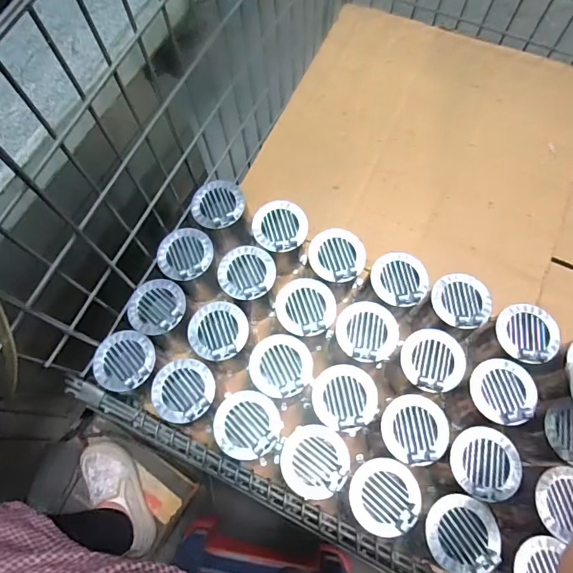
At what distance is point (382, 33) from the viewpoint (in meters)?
0.909

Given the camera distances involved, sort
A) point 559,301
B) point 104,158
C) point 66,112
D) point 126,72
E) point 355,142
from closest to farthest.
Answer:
point 66,112
point 126,72
point 104,158
point 559,301
point 355,142

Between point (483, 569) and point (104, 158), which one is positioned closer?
point (483, 569)

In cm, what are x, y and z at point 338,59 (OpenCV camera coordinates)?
(10.9, -47.8, 90.4)

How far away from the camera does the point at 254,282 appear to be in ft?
2.098

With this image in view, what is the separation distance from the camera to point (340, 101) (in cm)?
88.7

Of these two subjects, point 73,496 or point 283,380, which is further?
point 73,496

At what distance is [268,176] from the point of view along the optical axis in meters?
0.828

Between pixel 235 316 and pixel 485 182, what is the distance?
0.542 metres

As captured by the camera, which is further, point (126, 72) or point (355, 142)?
point (355, 142)

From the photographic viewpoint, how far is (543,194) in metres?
0.787

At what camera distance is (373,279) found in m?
0.644

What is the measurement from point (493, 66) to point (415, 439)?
76.9cm

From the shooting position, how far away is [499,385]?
22.95 inches

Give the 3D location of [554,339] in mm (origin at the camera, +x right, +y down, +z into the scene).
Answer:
(376, 75, 603)

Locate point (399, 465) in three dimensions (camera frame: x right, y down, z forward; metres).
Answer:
(0.144, 0.229, 0.550)

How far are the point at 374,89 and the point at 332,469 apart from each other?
736mm

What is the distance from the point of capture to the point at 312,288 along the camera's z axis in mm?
634

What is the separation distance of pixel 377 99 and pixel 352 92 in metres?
0.053

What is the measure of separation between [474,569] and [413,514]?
83 millimetres

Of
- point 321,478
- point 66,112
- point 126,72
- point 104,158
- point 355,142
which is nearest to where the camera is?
point 66,112

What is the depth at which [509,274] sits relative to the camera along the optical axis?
0.755 m

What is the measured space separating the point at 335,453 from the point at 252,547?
443 mm
